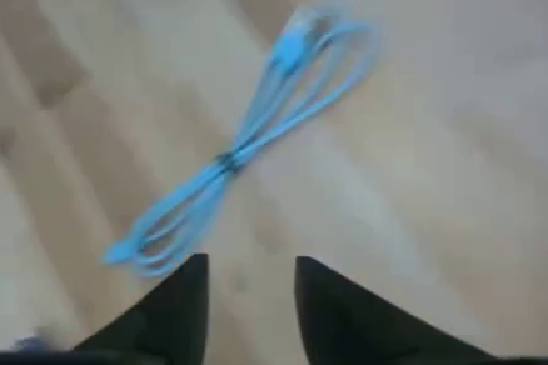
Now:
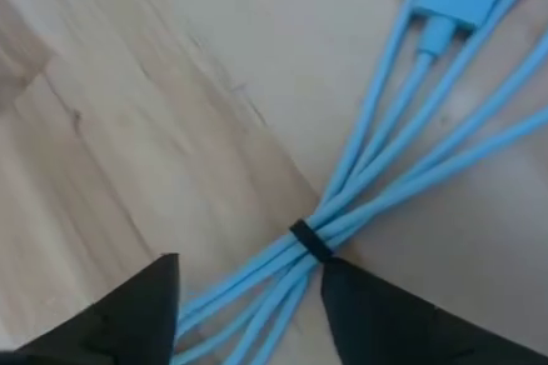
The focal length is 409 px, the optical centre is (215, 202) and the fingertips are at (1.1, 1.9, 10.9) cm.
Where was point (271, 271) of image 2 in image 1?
[205, 181]
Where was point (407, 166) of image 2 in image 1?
[273, 124]
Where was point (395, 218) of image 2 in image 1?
[269, 147]
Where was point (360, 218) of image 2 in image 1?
[255, 148]
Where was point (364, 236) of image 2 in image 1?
[255, 158]
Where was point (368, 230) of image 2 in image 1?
[260, 154]
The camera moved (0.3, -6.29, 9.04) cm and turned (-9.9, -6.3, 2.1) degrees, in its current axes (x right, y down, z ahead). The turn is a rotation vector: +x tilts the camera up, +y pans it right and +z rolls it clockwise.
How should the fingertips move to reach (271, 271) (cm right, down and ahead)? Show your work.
Match in image 1: (205, 181)
Lens distortion: small
With the camera's turn undone = (205, 181) rotated by (9.9, 6.3, -2.1) degrees = (248, 108)
Shift in y = 108 − 271 = -163 px
Pixels from centre = 108 − 202 = -94 px
Depth = (focal length × move down − pixels from centre × move ahead) / shift = (409 × (-6.29) − (-94) × 9.04) / (-163) = (-2572.61 − (-849.76)) / (-163) = -1722.85 / (-163) = 10.6 cm
Right of the camera = (x − centre x) × depth / focal length = (271 − 215) × 10.6 / 409 = 1.5 cm
Down from the camera = (y − centre y) × depth / focal length = (271 − 202) × 10.6 / 409 = 1.8 cm
Offset = (right, down, depth) − fingertips = (1.5, 1.8, 10.6) − (1.1, 1.9, 10.9) = (0.4, -0.1, -0.3) cm
Between the fingers? yes
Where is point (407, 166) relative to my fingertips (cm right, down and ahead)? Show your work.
Match in image 1: (273, 124)
Lens distortion: small
With the camera's turn undone = (273, 124) rotated by (9.9, 6.3, -2.1) degrees = (320, 42)
Shift in y = 42 − 166 = -124 px
Pixels from centre = 42 − 202 = -160 px
Depth = (focal length × move down − pixels from centre × move ahead) / shift = (409 × (-6.29) − (-160) × 9.04) / (-124) = (-2572.61 − (-1446.4)) / (-124) = -1126.21 / (-124) = 9.1 cm
Right of the camera = (x − centre x) × depth / focal length = (407 − 215) × 9.1 / 409 = 4.3 cm
Down from the camera = (y − centre y) × depth / focal length = (166 − 202) × 9.1 / 409 = -0.8 cm
Offset = (right, down, depth) − fingertips = (4.3, -0.8, 9.1) − (1.1, 1.9, 10.9) = (3.2, -2.7, -1.8) cm
Between the fingers? no
